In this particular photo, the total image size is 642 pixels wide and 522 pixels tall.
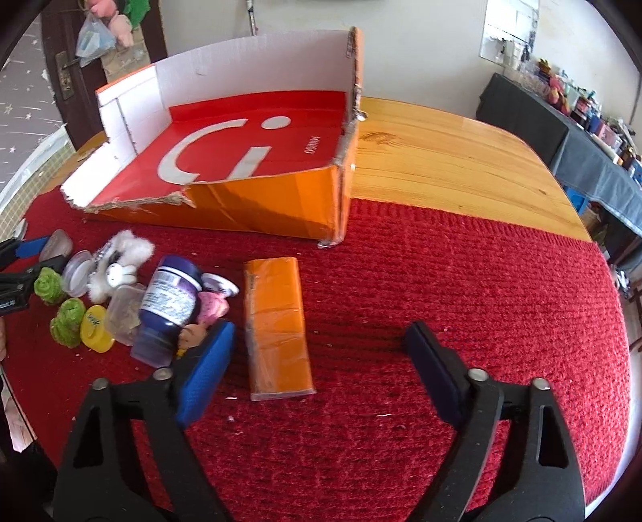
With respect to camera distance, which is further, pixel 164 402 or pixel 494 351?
pixel 494 351

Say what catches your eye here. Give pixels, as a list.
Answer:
- orange packet [279, 327]
- pink toy [213, 307]
- clear tub [122, 309]

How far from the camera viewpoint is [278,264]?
0.434 feet

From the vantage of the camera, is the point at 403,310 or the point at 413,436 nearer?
the point at 413,436

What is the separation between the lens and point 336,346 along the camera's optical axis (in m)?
0.115

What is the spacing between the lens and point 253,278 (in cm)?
12.9

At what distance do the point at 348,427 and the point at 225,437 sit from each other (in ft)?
0.194

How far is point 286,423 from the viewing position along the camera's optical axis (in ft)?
0.311

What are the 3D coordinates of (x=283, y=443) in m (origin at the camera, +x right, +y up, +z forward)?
(-0.017, -0.085, 0.089)

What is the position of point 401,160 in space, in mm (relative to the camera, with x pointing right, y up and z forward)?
(73, 89, 202)

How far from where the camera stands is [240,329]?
12.0 cm

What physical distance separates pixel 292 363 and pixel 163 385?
59 millimetres

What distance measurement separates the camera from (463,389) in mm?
61

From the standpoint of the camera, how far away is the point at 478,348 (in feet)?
0.353

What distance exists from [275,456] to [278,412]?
23mm

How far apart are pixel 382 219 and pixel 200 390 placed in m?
0.142

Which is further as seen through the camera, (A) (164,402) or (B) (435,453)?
(B) (435,453)

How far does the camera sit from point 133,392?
0.056m
